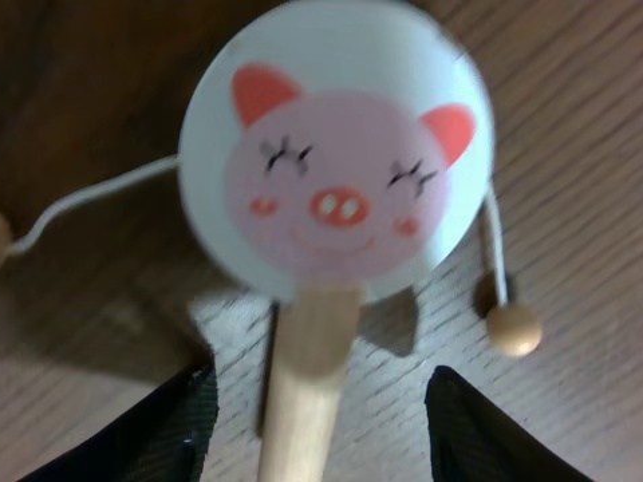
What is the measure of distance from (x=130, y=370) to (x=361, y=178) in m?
0.066

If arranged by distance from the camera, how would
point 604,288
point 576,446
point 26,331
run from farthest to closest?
point 576,446 > point 604,288 > point 26,331

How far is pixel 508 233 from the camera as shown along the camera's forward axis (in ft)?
0.305

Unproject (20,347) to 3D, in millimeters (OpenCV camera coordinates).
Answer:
(-61, 21, 87)

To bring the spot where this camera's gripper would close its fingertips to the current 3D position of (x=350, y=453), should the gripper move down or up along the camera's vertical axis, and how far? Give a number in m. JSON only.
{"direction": "down", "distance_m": 0.022}

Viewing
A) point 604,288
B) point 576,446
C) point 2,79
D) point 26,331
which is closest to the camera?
point 2,79

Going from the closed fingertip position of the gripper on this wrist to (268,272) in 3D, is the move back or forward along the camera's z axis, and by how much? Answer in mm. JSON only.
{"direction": "back", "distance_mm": 24}

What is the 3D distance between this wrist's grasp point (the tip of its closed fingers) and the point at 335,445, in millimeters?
27

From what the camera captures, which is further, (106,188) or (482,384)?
(482,384)

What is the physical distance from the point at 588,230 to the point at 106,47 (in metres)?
0.101

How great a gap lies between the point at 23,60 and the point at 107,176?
2.0 cm

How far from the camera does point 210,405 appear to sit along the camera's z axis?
9.9 cm

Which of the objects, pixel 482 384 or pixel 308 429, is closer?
pixel 308 429

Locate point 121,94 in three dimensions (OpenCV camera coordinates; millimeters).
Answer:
(-32, -23, 68)

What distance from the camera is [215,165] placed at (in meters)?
0.063

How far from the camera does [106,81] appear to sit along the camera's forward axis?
0.067 m

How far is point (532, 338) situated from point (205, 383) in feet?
0.236

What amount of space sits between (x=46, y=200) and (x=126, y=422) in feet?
0.131

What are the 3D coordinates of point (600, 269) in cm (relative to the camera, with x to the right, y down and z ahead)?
(6.6, 0.7, 10.2)

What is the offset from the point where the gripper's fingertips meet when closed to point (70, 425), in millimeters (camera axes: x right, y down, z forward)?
(-56, 7, 2)

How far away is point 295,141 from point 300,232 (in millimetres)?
14

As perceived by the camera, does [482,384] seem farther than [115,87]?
Yes

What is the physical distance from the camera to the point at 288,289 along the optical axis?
73 mm

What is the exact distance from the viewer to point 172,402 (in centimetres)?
7.9

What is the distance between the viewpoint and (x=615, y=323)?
111mm

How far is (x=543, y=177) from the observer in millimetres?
88

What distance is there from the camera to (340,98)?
0.197 ft
